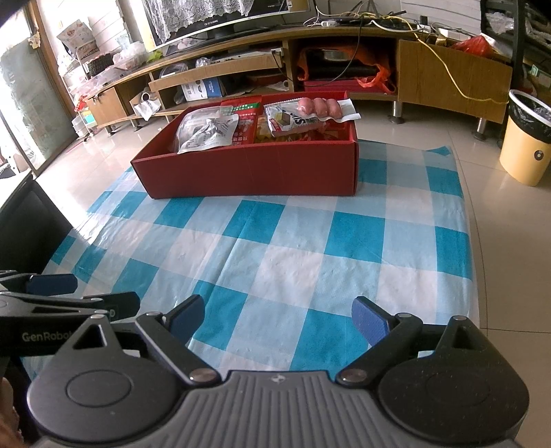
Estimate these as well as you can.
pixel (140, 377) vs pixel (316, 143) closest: pixel (140, 377)
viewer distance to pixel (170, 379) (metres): 0.052
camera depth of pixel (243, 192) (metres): 0.308
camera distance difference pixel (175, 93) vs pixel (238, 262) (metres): 0.873
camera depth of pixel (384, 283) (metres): 0.212
